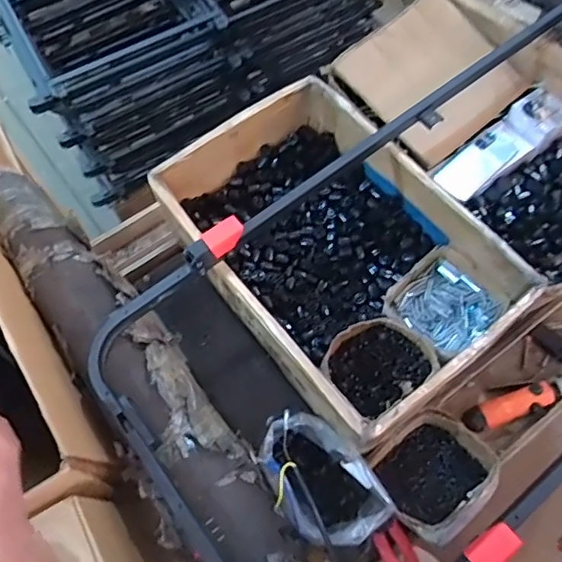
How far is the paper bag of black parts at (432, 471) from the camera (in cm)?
77.9
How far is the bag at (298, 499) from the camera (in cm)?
74.3
